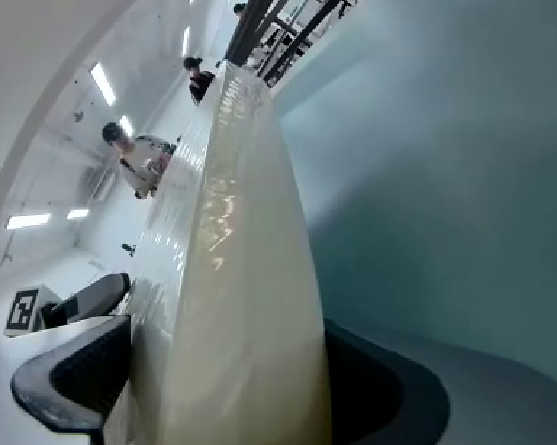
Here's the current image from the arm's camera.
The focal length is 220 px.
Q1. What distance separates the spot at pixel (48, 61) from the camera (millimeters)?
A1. 788 mm

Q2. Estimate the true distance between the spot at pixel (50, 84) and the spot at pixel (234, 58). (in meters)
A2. 1.465 m

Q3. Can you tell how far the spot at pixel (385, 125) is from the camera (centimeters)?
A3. 19.9 cm

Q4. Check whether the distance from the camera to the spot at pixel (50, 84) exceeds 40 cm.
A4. Yes

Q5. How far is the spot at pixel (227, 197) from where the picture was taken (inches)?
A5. 4.0 in

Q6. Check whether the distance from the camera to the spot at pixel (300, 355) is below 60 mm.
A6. No

